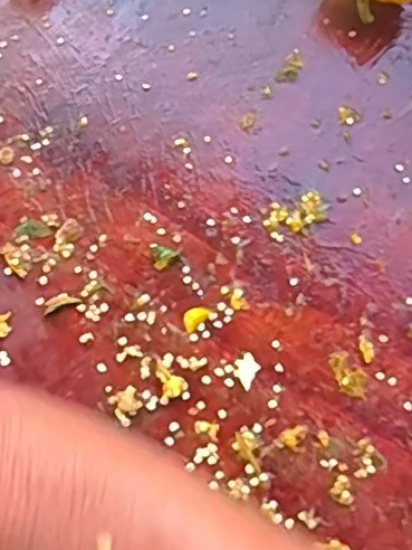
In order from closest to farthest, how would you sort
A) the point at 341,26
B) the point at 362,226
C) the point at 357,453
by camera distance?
the point at 357,453
the point at 362,226
the point at 341,26

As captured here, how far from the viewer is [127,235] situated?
39.0 centimetres

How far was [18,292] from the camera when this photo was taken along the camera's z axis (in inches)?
14.79

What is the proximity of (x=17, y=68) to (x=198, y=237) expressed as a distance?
171mm

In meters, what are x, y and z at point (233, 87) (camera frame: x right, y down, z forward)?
(0.019, -0.127, 0.427)

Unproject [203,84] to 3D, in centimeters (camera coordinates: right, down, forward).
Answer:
(-0.2, -13.0, 42.8)

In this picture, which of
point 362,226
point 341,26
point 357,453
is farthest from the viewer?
point 341,26

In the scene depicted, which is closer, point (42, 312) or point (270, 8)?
point (42, 312)

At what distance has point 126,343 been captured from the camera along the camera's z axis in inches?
14.53

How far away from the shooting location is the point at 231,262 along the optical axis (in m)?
0.387

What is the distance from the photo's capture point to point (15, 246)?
15.11 inches

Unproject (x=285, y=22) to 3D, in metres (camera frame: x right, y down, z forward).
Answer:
(0.057, -0.181, 0.447)

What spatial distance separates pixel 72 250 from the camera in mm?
385

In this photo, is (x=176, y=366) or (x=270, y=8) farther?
(x=270, y=8)

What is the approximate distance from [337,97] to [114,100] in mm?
152

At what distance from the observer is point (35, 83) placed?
0.421 metres

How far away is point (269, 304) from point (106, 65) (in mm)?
198

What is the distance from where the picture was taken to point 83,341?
14.46 inches

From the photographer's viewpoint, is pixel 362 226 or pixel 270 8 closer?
pixel 362 226

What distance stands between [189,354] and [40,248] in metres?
0.109

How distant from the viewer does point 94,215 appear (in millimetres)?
393

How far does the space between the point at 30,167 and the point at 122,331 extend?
0.122m

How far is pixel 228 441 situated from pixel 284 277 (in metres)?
0.098
